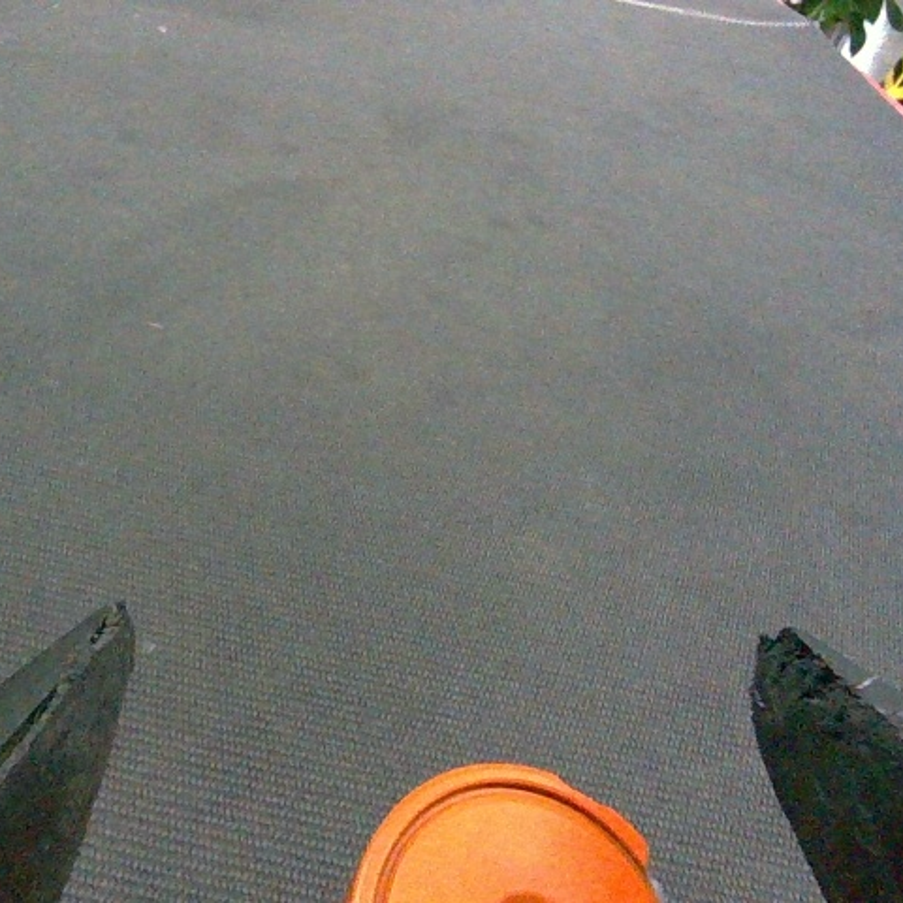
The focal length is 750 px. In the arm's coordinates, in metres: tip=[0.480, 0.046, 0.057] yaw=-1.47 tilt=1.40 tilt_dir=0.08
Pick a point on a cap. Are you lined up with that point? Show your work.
Cap: pixel (506, 839)
Going straight down, the gripper lands at: (334, 890)
Gap right in the image ≈ 0.014 m
Gap up in the image ≈ -0.021 m (as if seen from straight overhead; perspective puts the point's pixel above the landing spot)
Image right, in the arm's axes = (cos(yaw), sin(yaw)) = (cos(-1.47), sin(-1.47)) = (0.101, -0.995)
Image up, in the arm's axes = (-sin(yaw), cos(yaw)) = (0.995, 0.101)
Move = gap right × image right + gap up × image up = 0.014 × (0.101, -0.995) + (-0.021) × (0.995, 0.101) = (-0.019, -0.016) m
New position = tip + move = (0.480, 0.046) + (-0.019, -0.016) = (0.461, 0.030) m
Length of the move = √((-0.019)² + (-0.016)²) = 0.025 m
Lined up (within 0.02 m)? 0.025 ≥ 0.02, so no
